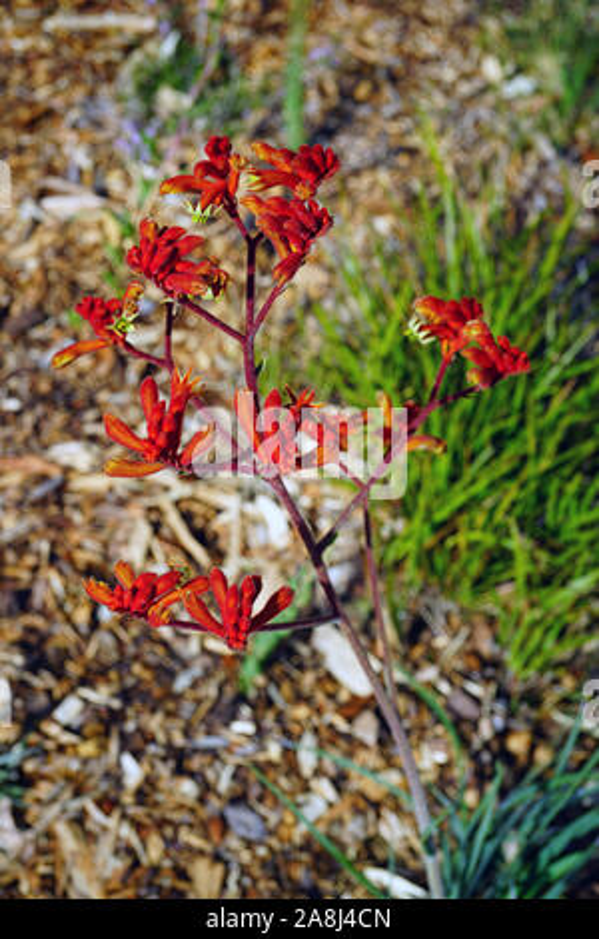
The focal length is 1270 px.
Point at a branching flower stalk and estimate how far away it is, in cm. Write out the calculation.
Location: (270, 412)
Endpoints: (222, 136), (432, 892)
Size in pixels = sqrt((432 - 222)^2 + (892 - 136)^2) = 785 px
Actual size: about 34.3 cm
Distance = focal length * actual size / size in pixels = 1270 * 34.3 / 785 = 55.5 cm
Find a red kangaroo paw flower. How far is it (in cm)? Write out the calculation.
Location: (468, 338)
Endpoints: (416, 300), (518, 372)
Size in pixels = sqrt((518 - 416)^2 + (372 - 300)^2) = 125 px
Actual size: about 5.6 cm
Distance = focal length * actual size / size in pixels = 1270 * 5.6 / 125 = 56.9 cm
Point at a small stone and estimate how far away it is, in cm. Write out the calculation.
Location: (340, 660)
Endpoints: (320, 628), (366, 696)
Size in pixels = sqrt((366 - 320)^2 + (696 - 628)^2) = 82 px
Actual size: about 5.8 cm
Distance = focal length * actual size / size in pixels = 1270 * 5.8 / 82 = 89.8 cm
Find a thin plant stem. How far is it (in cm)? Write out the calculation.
Location: (374, 686)
Endpoints: (278, 478), (442, 894)
Size in pixels = sqrt((442 - 278)^2 + (894 - 478)^2) = 447 px
Actual size: about 24.1 cm
Distance = focal length * actual size / size in pixels = 1270 * 24.1 / 447 = 68.5 cm
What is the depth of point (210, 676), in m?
0.868
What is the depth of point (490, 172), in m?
1.153
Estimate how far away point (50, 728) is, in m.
0.830
